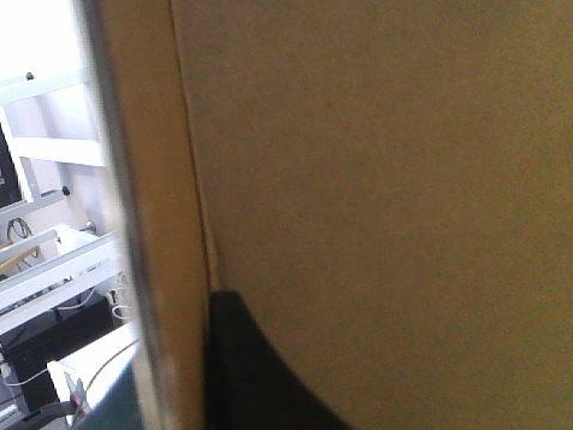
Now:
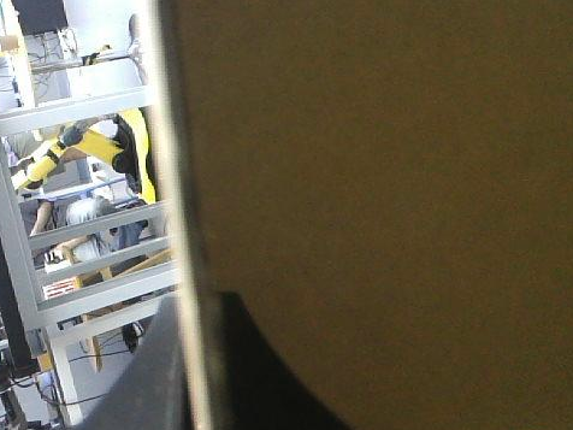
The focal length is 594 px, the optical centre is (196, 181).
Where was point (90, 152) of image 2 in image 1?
out of view
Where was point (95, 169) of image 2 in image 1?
out of view
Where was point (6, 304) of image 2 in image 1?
out of view
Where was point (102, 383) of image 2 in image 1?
out of view
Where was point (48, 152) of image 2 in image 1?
out of view
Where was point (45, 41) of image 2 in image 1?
out of view
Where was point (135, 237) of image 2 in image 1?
out of view
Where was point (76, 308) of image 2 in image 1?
out of view
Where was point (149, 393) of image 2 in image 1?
on the gripper
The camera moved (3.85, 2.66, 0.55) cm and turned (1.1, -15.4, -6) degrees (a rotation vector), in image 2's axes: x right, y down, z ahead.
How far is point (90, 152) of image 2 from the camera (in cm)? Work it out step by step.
In image 1: out of view, so can't triangulate
Depth: about 498.4 cm
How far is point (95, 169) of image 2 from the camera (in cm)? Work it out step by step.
In image 1: out of view, so can't triangulate
Depth: about 533.7 cm
